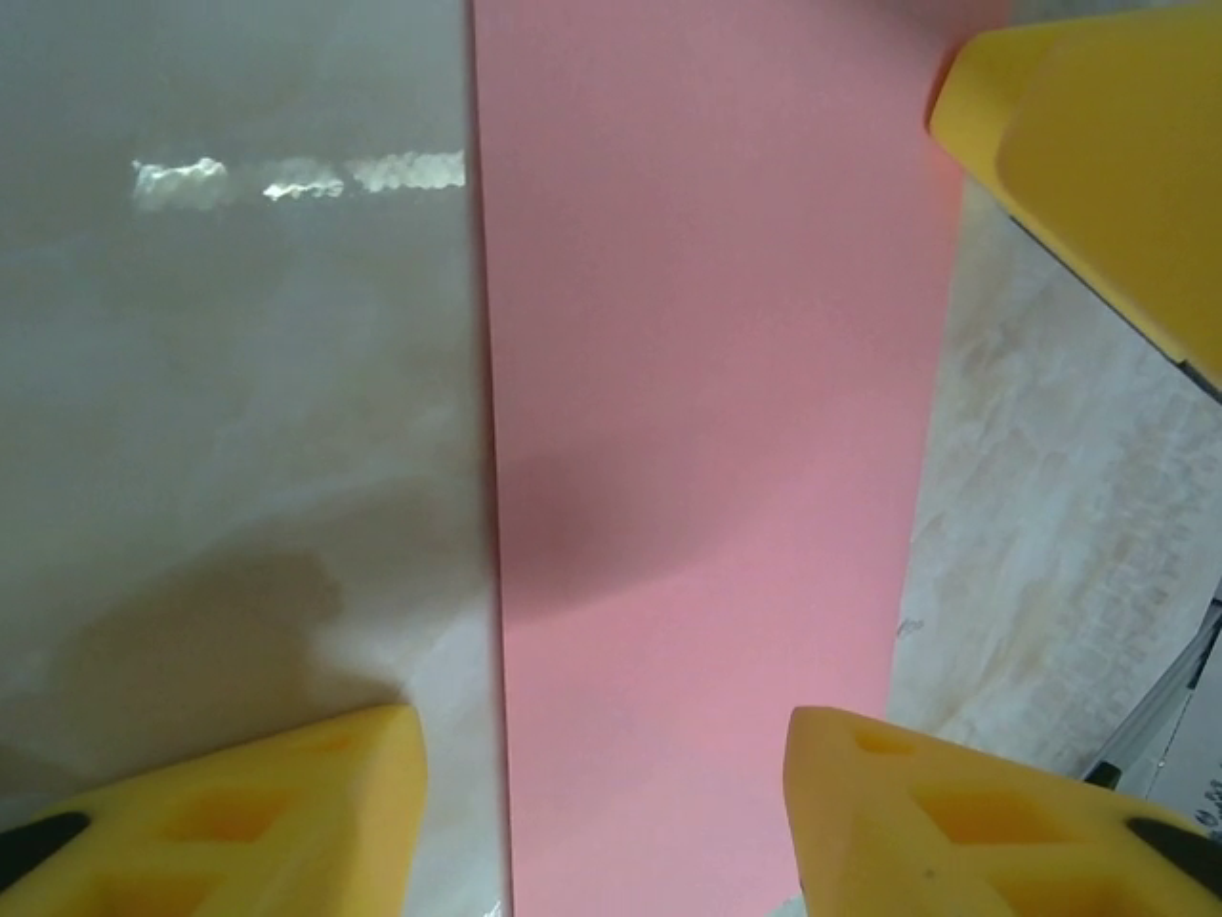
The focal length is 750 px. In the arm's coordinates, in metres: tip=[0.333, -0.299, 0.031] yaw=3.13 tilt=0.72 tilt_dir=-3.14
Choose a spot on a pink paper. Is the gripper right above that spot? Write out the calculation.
Pink paper: pixel (722, 205)
Spot straight below the gripper: (533, 677)
Gap right in the image ≈ 0.031 m
Gap up in the image ≈ 0.059 m
Image right, in the arm's axes = (cos(yaw), sin(yaw)) = (cos(3.13), sin(3.13)) = (-1.000, 0.012)
Image up, in the arm's axes = (-sin(yaw), cos(yaw)) = (-0.012, -1.000)
Move = gap right · image right + gap up · image up = 0.031 · (-1.000, 0.012) + 0.059 · (-0.012, -1.000) = (-0.032, -0.059) m
New position = tip + move = (0.333, -0.299) + (-0.032, -0.059) = (0.301, -0.358) m
Length of the move = √((-0.032)² + (-0.059)²) = 0.067 m
Lined up (within 0.02 m)? 0.067 ≥ 0.02, so no
